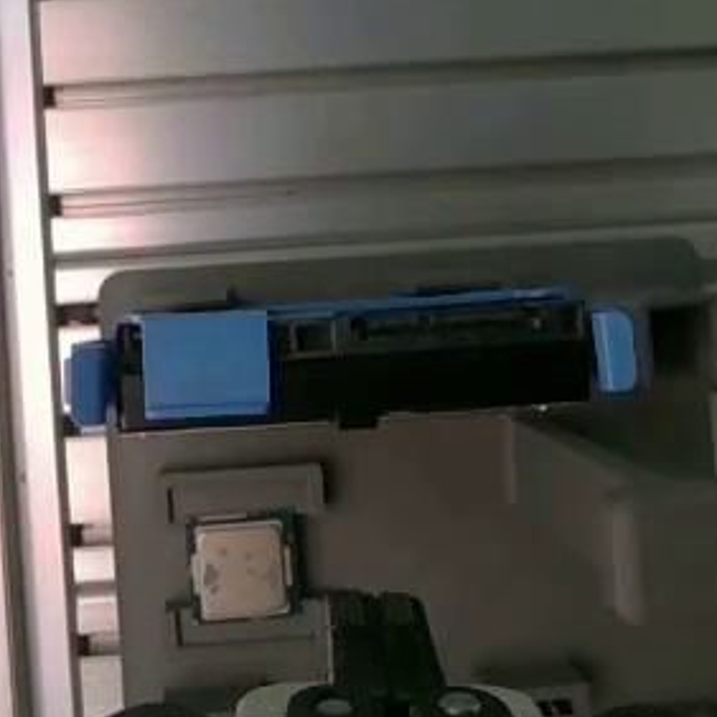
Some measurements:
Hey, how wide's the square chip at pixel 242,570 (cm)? About 3.4 centimeters across.
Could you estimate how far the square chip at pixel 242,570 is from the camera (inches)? 13.6 inches, roughly.
